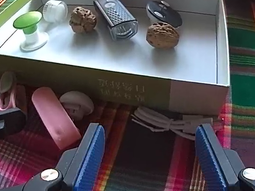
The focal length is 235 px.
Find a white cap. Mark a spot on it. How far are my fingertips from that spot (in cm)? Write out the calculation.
Where the fingertips would meet: at (149, 135), depth: about 12.9 cm
White cap: at (77, 102), depth: about 15.7 cm
Ahead = object depth - fingertip depth = 15.7 - 12.9 = 2.8 cm
Right of the fingertips: about -5.0 cm
Down from the fingertips: about -1.4 cm
Total distance = sqrt(ahead^2 + right^2 + down^2) = sqrt(2.8^2 + (-5.0)^2 + (-1.4)^2) = 5.9 cm
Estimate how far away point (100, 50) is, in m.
0.23
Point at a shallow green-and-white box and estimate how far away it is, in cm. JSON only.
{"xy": [199, 94], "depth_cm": 15.1}
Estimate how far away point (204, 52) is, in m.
0.22
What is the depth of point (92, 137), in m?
0.10
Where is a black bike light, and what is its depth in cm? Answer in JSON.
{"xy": [115, 18], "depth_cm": 22.4}
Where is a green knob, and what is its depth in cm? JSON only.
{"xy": [27, 22], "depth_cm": 21.6}
